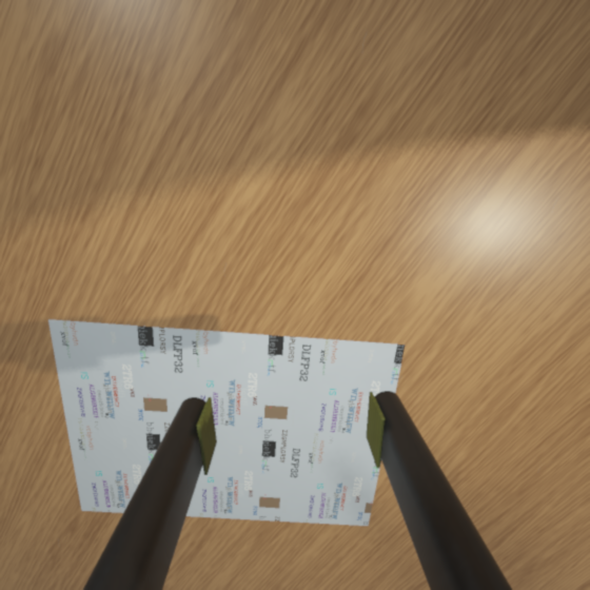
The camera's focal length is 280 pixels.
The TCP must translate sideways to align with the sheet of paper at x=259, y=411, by 2.7 cm to the left.
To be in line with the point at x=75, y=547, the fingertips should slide 23.2 cm to the left.
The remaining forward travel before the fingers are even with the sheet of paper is 11.2 cm.
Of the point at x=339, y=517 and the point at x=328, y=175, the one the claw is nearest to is the point at x=328, y=175.
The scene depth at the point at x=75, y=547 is 30.0 cm.
